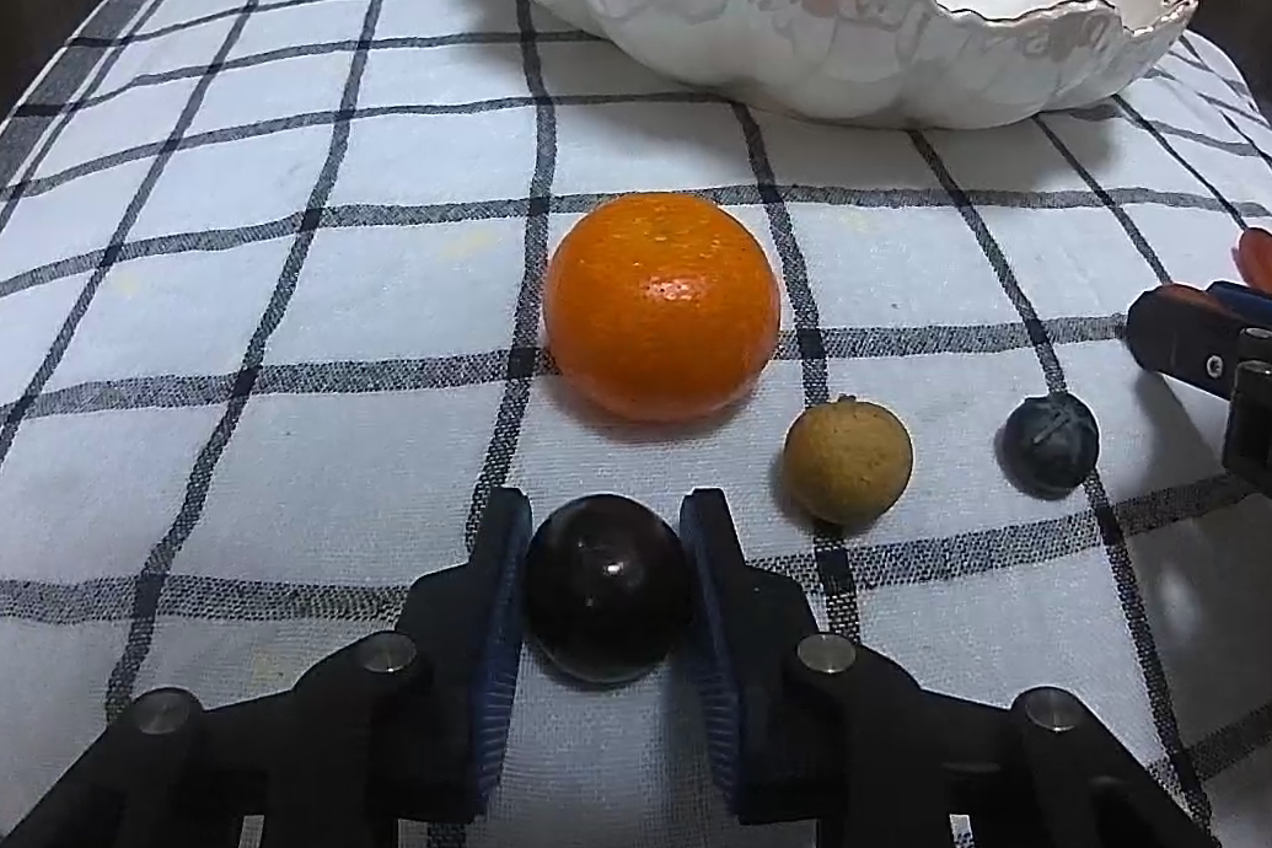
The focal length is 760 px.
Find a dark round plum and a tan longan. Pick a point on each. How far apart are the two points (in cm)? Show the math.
Dark round plum: at (608, 589), depth ≈ 9.9 cm
Tan longan: at (848, 463), depth ≈ 12.0 cm
Difference across the image ≈ 4.2 cm
Depth difference = 12.0 - 9.9 = 2.1 cm
Total distance = √(difference across the image² + depth difference²) = √(4.2² + 2.1²) = 4.7 cm
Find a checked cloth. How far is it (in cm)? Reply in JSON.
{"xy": [246, 273], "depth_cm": 17.5}
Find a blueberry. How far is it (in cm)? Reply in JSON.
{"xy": [1051, 445], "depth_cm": 12.8}
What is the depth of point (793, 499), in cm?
13.4
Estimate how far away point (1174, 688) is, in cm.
9.9
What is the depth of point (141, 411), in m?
0.14
